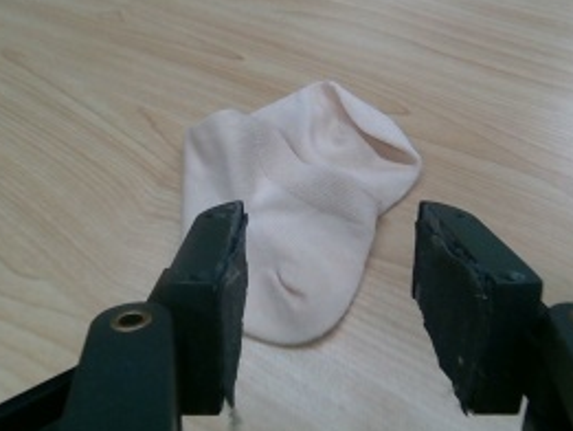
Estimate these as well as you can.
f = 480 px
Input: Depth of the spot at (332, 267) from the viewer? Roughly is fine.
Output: 18 centimeters.
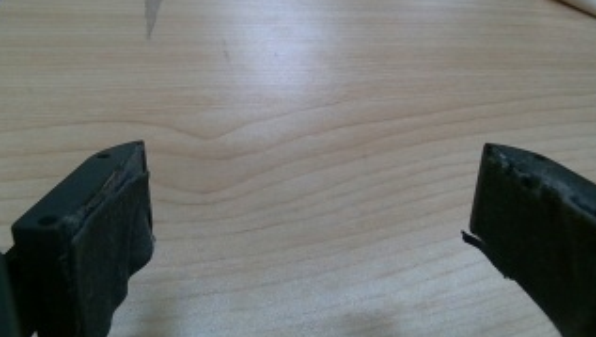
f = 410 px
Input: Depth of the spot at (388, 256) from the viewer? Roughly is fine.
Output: 13 centimeters.
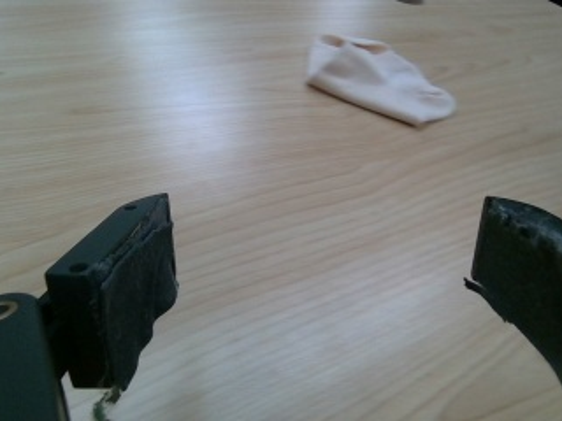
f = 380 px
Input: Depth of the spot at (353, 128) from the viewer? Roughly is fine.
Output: 26 centimeters.
